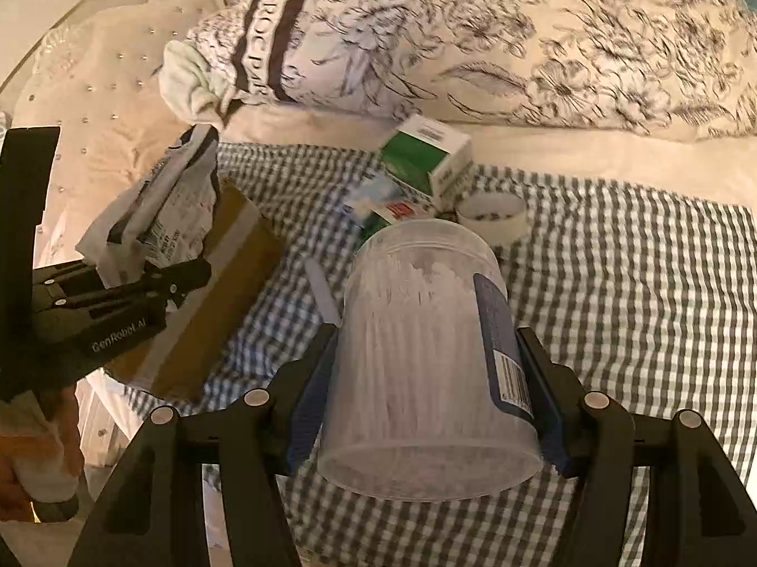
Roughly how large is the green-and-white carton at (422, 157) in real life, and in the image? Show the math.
Physical size ≈ 10.5 cm
Edges: (388, 140), (464, 178)
Size in the image = sqrt((464 - 388)^2 + (178 - 140)^2) = 85 px
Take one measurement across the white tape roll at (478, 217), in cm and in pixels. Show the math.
Physical size ≈ 8.4 cm
Edges: (457, 219), (527, 219)
Size in the image = 527 - 457 = 70 px
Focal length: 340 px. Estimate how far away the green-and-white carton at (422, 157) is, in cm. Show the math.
Depth = focal length * physical size / size in the image = 340 * 10.5 / 85 = 42.0 cm
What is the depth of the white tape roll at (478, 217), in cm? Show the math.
Depth = focal length * physical size / size in the image = 340 * 8.4 / 70 = 40.8 cm
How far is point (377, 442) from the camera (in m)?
0.069
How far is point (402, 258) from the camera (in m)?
0.118
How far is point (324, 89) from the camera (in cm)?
47.5
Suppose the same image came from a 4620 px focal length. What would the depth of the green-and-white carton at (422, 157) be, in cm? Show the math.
Depth = focal length * physical size / size in the image = 4620 * 10.5 / 85 = 570.7 cm
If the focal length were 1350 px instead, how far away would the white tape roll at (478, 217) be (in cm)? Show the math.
Depth = focal length * physical size / size in the image = 1350 * 8.4 / 70 = 162.0 cm
